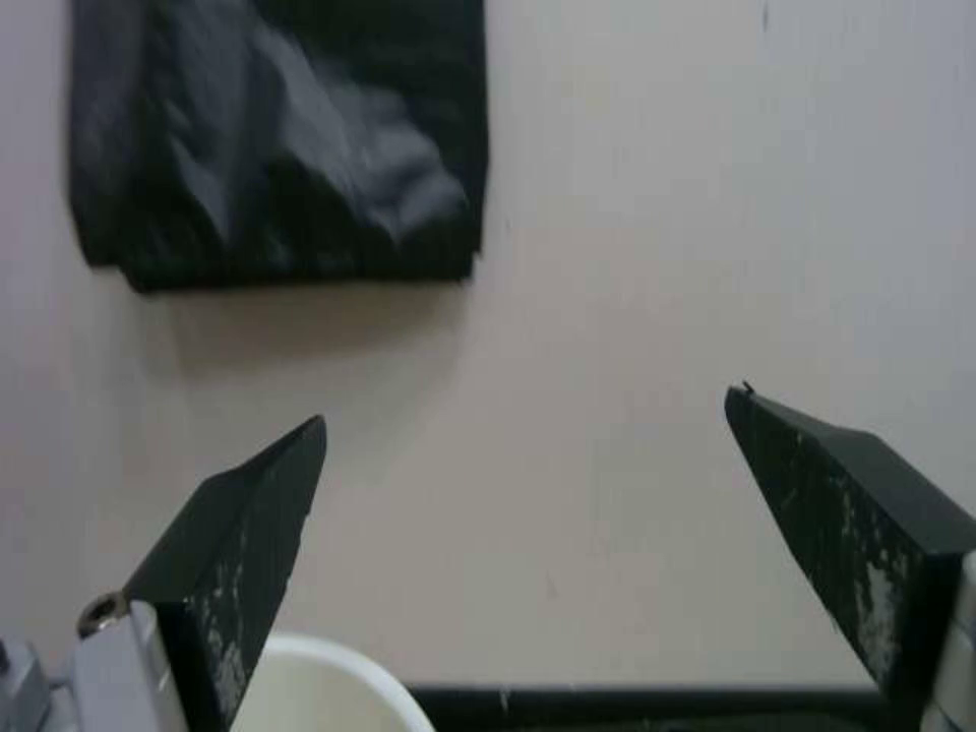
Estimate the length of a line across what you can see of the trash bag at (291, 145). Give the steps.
Actual span ≈ 32.4 cm
Opposite edges: (69, 145), (487, 145)
Span in the image = 487 - 69 = 418 px
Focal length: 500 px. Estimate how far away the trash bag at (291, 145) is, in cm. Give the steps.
Depth = focal length · actual span / span in the image = 500 · 32.4 / 418 = 38.8 cm
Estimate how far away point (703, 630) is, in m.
0.58
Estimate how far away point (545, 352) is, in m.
0.51
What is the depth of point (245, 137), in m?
0.39
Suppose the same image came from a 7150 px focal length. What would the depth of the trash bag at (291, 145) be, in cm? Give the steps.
Depth = focal length · actual span / span in the image = 7150 · 32.4 / 418 = 554.2 cm
